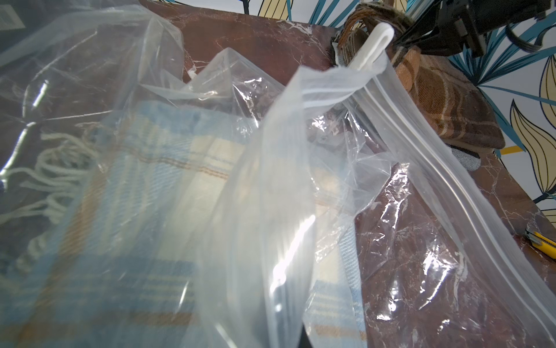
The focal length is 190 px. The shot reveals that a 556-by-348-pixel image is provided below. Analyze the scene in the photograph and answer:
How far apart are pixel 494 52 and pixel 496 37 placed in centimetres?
3.1

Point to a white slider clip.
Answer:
(375, 45)

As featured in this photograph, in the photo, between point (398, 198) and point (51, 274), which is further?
point (398, 198)

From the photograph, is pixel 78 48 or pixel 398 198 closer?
pixel 78 48

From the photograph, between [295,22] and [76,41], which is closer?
[76,41]

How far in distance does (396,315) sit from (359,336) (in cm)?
6.3

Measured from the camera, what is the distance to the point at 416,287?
241mm

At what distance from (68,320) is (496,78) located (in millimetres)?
846

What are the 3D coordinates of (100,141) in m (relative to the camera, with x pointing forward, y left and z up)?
(0.185, 0.169, 0.028)

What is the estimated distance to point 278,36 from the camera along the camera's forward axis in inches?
15.07

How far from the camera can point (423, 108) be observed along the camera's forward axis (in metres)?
0.325

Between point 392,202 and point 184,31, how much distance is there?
400 millimetres

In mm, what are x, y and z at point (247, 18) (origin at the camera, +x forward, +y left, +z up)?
(375, 59, 278)

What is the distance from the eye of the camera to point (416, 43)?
0.289 m

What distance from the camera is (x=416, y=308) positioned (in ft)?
0.752

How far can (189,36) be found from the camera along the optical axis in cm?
29.8

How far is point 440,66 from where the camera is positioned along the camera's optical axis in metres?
0.379

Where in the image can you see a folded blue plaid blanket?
(150, 168)

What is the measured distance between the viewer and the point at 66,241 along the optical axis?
0.137 m
